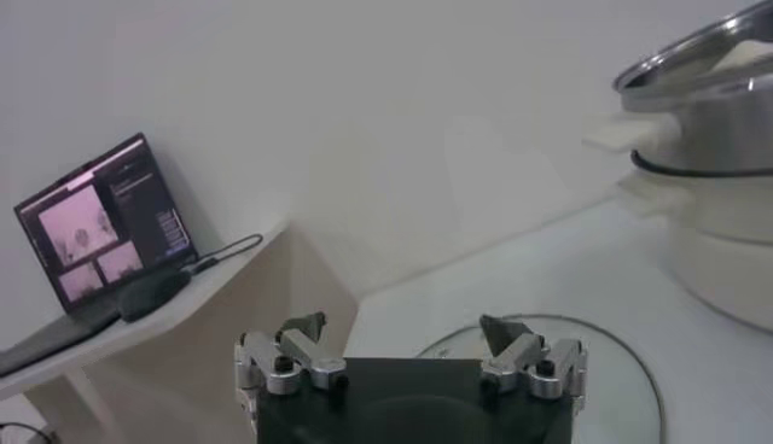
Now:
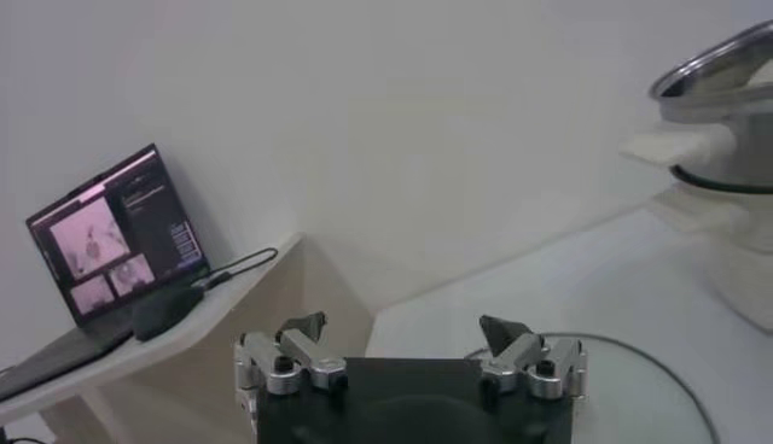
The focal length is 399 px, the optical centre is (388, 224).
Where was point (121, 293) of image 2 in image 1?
[110, 280]
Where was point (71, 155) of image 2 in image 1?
[59, 142]
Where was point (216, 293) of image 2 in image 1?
[203, 278]
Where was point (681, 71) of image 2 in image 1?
[644, 66]
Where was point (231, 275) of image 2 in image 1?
[217, 261]
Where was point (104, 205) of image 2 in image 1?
[92, 193]
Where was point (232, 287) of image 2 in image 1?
[218, 272]
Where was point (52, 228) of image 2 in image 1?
[40, 216]
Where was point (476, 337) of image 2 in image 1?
[454, 320]
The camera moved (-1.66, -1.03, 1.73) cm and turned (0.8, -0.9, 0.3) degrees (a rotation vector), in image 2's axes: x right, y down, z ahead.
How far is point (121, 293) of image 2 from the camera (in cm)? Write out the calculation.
Match in image 1: (110, 280)
Lens distortion: small
With the camera's turn undone = (110, 280) rotated by (-0.8, 0.9, -0.3) degrees = (119, 286)
Parallax in y = 286 - 293 = -7 px, too small to triangulate
Estimated depth ~ 76.2 cm
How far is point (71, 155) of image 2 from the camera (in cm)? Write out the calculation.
Match in image 1: (59, 142)
Lens distortion: small
With the camera's turn undone = (59, 142) rotated by (-0.8, 0.9, -0.3) degrees = (70, 150)
Parallax in y = 150 - 155 = -5 px, too small to triangulate
Estimated depth ~ 75.9 cm
